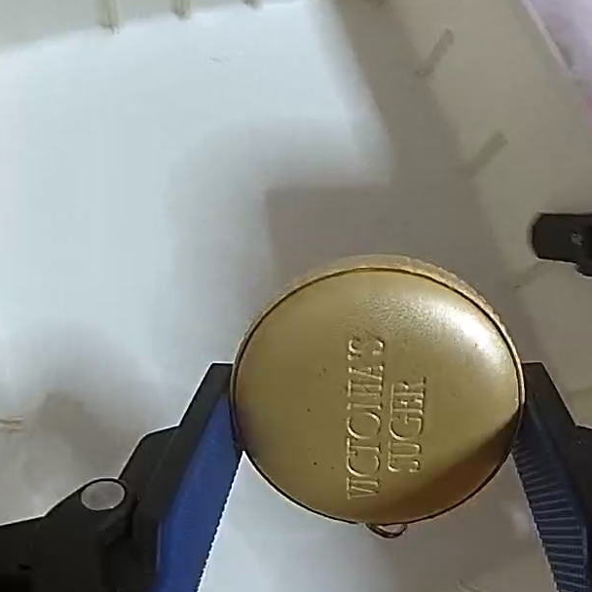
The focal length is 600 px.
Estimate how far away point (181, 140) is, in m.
0.259
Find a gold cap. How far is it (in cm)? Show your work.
Pixel: (378, 380)
Endpoints: (238, 355), (514, 424)
Size in the image = √((514 − 238)² + (424 − 355)²) = 284 px
Physical size ≈ 5.3 cm
Depth = focal length × physical size / size in the image = 600 × 5.3 / 284 = 11.2 cm
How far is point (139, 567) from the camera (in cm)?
6.5
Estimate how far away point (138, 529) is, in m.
0.070
